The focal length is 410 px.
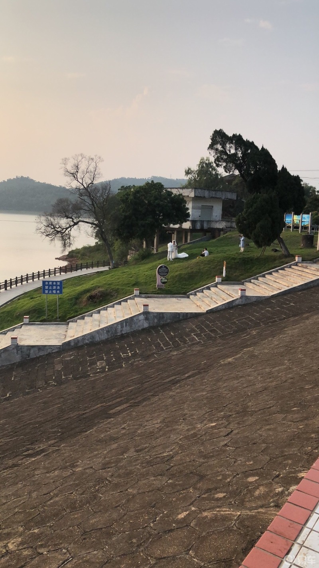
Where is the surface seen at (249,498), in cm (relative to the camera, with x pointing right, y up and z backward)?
(79, -189, -366)

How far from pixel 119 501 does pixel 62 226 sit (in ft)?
110

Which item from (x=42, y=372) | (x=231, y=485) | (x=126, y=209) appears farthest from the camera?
(x=126, y=209)

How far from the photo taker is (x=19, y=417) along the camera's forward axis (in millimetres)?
8484

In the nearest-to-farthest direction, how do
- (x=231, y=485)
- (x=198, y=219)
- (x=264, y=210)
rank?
1. (x=231, y=485)
2. (x=264, y=210)
3. (x=198, y=219)

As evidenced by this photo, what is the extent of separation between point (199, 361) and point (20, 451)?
471 cm

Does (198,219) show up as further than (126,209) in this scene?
Yes

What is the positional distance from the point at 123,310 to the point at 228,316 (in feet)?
14.7

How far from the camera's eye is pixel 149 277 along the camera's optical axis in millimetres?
22000

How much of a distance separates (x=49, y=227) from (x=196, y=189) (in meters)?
13.9

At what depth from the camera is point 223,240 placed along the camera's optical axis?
106 feet

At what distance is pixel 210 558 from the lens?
3.05 meters

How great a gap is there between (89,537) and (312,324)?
27.6 ft

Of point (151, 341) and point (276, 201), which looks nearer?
point (151, 341)

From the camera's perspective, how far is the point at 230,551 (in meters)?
3.09

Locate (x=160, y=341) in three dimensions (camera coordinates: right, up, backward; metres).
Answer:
(0.04, -1.83, -13.18)

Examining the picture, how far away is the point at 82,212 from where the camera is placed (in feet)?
127

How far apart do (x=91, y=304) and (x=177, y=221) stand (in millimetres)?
17862

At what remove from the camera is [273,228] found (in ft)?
64.9

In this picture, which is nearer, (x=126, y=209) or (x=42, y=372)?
(x=42, y=372)

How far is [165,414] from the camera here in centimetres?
643

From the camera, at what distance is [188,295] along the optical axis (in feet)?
59.5

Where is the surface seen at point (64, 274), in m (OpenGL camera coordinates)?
(-8.80, 0.91, -38.38)
